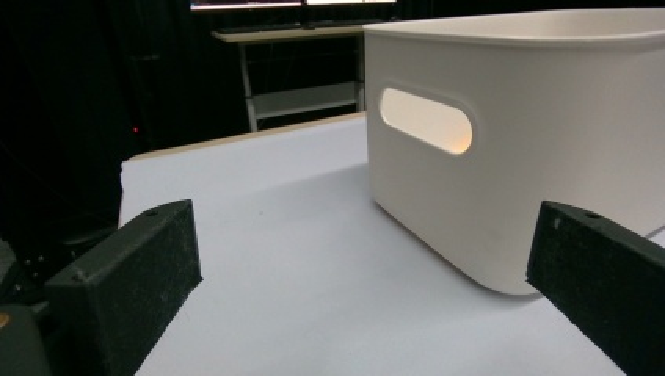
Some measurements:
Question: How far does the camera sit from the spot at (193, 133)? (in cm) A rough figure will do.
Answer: 193

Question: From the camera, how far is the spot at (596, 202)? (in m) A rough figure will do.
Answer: 0.18

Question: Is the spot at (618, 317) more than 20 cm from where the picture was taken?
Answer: no

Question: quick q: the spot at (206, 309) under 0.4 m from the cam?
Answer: yes

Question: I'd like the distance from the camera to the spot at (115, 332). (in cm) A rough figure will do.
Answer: 6

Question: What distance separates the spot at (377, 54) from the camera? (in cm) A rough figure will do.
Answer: 24

